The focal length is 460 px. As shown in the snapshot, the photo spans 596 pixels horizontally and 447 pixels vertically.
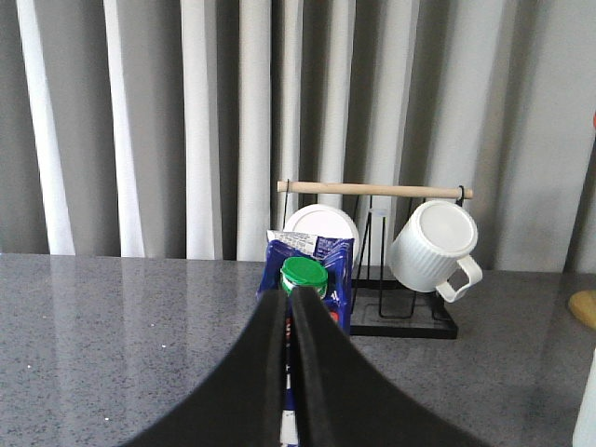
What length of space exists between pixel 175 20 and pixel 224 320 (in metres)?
0.440

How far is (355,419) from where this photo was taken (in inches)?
2.47

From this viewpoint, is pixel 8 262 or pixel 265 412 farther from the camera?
pixel 8 262

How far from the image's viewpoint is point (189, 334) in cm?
55.2

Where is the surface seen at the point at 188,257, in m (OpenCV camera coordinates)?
(-0.181, 0.087, 0.759)

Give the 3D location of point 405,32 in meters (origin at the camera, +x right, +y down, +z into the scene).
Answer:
(0.151, -0.243, 0.650)

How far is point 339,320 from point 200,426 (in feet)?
0.742

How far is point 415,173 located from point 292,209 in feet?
0.691

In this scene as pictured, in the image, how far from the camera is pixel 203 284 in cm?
67.1

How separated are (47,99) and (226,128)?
258 millimetres

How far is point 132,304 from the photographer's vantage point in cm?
61.2

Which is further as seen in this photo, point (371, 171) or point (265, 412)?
point (371, 171)

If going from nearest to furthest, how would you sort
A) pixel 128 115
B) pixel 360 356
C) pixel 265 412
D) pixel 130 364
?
1. pixel 265 412
2. pixel 360 356
3. pixel 130 364
4. pixel 128 115

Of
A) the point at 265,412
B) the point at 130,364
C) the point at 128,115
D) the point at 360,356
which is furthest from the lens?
the point at 128,115

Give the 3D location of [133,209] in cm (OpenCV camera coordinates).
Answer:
(-25.9, 0.8, 72.4)

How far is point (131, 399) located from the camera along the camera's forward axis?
44.7cm

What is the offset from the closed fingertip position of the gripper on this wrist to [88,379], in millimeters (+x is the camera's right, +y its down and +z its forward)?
(-213, 144, 355)

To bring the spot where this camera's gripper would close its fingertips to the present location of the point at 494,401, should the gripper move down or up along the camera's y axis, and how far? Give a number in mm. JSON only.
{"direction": "down", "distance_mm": 165}

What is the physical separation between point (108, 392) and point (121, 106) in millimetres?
402

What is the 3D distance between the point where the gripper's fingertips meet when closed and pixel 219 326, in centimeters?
48.1

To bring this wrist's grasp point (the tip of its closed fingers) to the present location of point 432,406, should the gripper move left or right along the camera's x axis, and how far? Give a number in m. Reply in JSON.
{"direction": "right", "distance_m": 0.133}

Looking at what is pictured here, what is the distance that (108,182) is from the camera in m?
0.749

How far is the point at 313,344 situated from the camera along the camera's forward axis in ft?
0.288

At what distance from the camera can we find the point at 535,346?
563 millimetres

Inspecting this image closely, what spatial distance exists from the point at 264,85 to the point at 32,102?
34.4 cm

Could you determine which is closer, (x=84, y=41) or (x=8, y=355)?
(x=8, y=355)

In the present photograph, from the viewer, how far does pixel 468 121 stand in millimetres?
679
